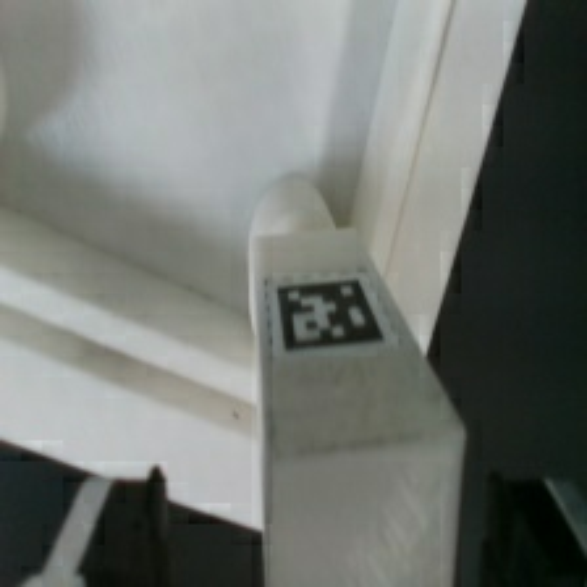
Between the spot at pixel (197,493) and the spot at pixel (315,208), what's the distance? I need it in centimeters. No need to be exact.

7 centimetres

Between the spot at pixel (53,507) and the spot at pixel (85,260), what's the distance? I need it in centimeters. No need to be exact.

7 centimetres

Between the spot at pixel (132,30) and the spot at pixel (365,231), what's the distance? I need it in centimeters. No need to be exact.

8 centimetres

Compare the depth of the spot at pixel (197,493) and the spot at pixel (53,507). Which is farther?

the spot at pixel (53,507)

Give me the range from the camera to the spot at pixel (132,30). I need it in centimeters. No need to be exact.

13 centimetres

